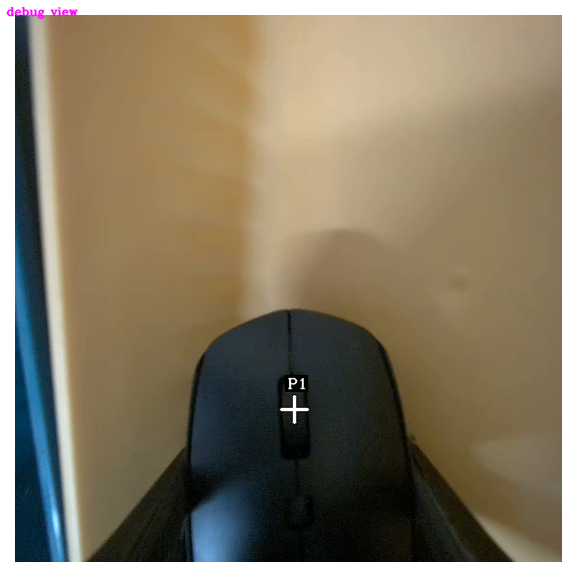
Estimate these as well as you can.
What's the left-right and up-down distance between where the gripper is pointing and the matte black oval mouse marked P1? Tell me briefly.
Shift it 1 millimetre left and 30 millimetres up.
